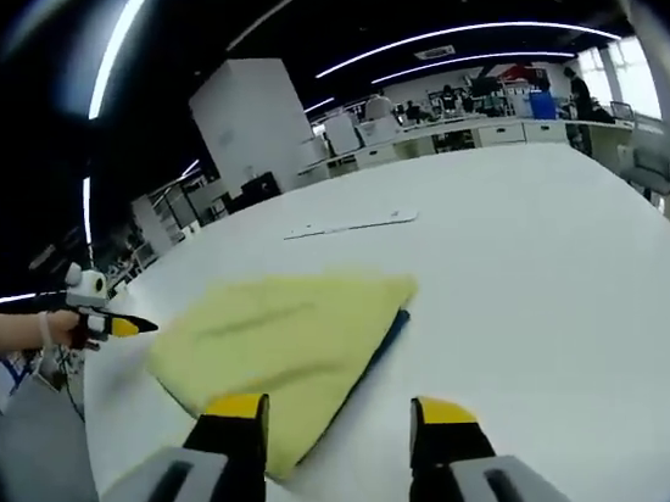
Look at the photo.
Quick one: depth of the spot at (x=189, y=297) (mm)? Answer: 482 millimeters.
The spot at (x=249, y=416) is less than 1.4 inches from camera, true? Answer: No.
